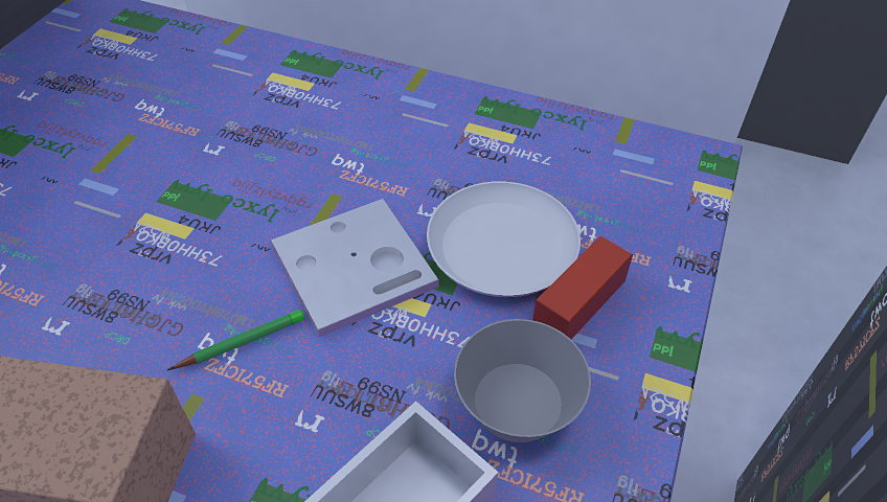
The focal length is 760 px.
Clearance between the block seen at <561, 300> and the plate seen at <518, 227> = 4 millimeters
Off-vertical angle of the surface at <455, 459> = 0 deg
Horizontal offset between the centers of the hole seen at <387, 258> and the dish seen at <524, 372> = 181 millimeters
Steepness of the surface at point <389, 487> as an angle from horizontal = 0 deg
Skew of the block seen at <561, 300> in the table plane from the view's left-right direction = 49 deg
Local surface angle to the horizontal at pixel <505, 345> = 67 deg
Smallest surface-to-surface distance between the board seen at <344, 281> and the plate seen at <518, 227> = 7 millimeters
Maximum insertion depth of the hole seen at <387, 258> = 7 millimeters
